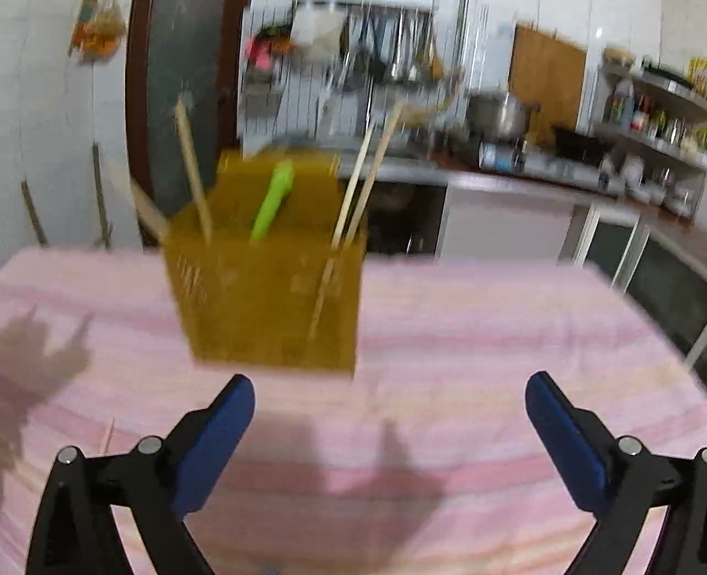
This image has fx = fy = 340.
**What's the additional depth of point (580, 55) compared with point (518, 357)?**
Around 801mm deeper.

**What's the depth of point (318, 510) in this frame?**
I'd estimate 188mm.

**From the camera, how far is point (409, 134)?**
Depth: 1354mm.

**Tell me if point (157, 196) is nearer to the camera than 960mm.**
nope

**need distance point (157, 196) to point (405, 241)**
1306mm or so.

